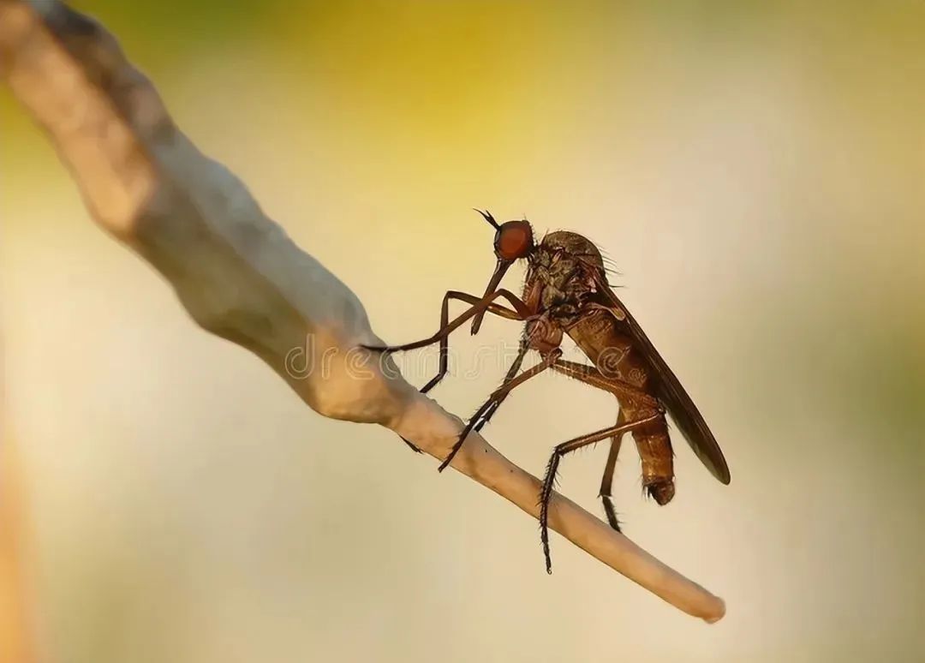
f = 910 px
Prompt: Estimate how far from the lens the fly located at [605, 346] is. (Unit: cm)
Response: 2.7 cm

Prompt: Using depth, how far is the spot at [344, 228] from the fly located at [605, 346] in cm?
Response: 0.9 cm

Prompt: What's the camera's distance to the spot at [245, 13] in cm?
Response: 2.7 cm

Prompt: Camera distance of the spot at [344, 228] in cm?
Response: 2.8 cm

